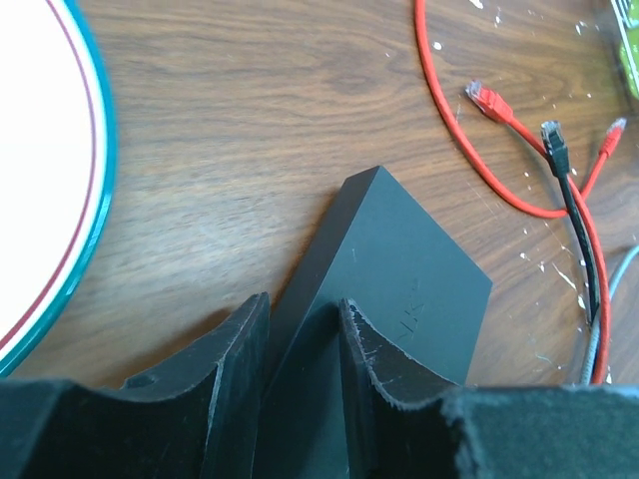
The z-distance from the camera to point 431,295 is 7.3 inches.
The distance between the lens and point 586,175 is 14.2 inches.
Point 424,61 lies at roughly 9.9 inches from the camera.
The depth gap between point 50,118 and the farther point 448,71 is 5.9 inches.
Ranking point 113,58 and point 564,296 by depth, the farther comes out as point 564,296.
